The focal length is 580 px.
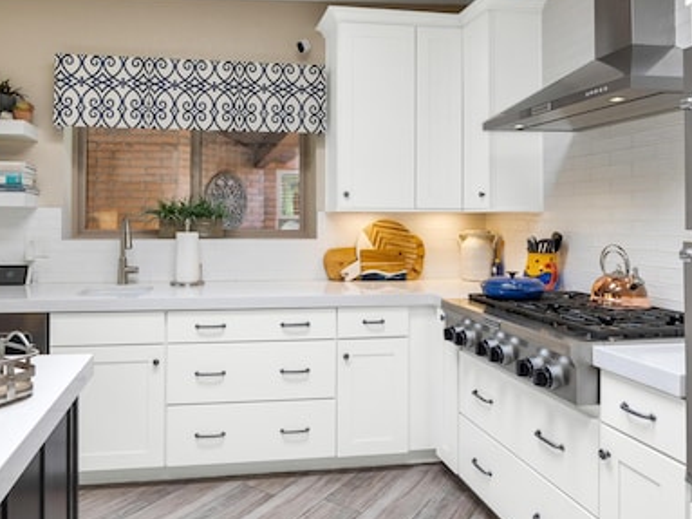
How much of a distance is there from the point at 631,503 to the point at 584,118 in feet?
5.06

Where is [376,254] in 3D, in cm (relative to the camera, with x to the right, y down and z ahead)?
(17, -4, 354)

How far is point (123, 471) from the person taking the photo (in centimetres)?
279

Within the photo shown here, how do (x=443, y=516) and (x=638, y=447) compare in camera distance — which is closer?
(x=638, y=447)

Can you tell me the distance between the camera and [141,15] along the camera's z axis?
3.32 m

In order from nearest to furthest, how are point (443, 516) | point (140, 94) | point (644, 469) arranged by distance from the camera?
1. point (644, 469)
2. point (443, 516)
3. point (140, 94)

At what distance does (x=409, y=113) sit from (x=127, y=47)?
1.72 meters

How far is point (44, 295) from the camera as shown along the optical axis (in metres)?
2.75

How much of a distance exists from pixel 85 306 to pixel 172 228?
3.02 ft

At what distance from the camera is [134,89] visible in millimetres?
3168

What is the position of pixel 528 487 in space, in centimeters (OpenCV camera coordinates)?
(66, 83, 226)

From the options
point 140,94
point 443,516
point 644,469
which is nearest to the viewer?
point 644,469

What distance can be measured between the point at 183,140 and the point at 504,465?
251cm

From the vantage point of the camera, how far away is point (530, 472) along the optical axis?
2.25m

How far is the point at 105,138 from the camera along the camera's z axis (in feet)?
11.2

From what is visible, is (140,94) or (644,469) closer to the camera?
(644,469)

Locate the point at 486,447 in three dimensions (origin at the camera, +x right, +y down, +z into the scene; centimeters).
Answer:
(58, 78, 257)

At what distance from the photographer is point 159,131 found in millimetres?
3460

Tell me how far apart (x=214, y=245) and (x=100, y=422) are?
47.1 inches

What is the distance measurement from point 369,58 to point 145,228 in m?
1.68

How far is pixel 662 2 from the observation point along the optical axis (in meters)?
2.18

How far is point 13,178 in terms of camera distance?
3005 mm

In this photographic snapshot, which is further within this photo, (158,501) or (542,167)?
(542,167)
